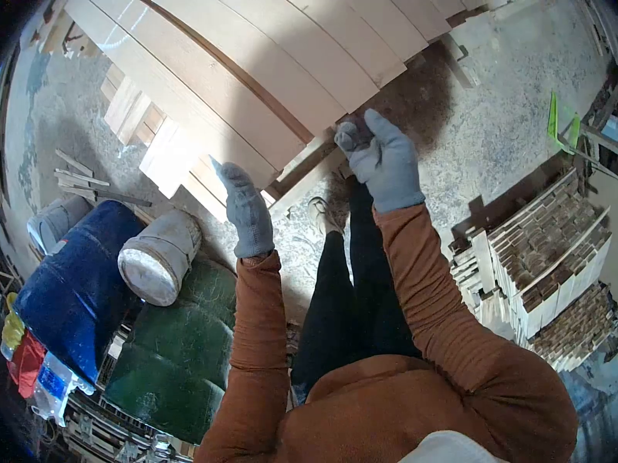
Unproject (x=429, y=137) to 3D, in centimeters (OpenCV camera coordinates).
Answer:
(47.7, -38.1, 80.6)

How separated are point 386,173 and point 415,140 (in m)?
0.729

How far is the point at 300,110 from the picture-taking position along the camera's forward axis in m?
0.228

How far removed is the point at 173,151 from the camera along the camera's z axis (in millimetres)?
522

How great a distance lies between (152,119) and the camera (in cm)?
47.2

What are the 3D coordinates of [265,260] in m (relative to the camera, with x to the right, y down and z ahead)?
(-0.052, 0.034, 0.279)

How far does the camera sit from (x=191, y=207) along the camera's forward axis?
3.466 feet

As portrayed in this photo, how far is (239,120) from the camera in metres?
0.236

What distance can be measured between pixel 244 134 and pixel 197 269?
1015 mm

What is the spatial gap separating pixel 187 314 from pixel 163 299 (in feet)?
0.417

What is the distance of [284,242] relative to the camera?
114.6cm

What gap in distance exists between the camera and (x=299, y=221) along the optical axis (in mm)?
1071

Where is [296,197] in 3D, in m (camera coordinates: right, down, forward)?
(-0.049, -0.130, 0.903)

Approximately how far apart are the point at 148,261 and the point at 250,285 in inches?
29.68

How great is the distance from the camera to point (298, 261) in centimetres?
121.3

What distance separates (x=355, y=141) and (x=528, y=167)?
4.203 ft

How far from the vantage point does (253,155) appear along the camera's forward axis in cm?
26.1
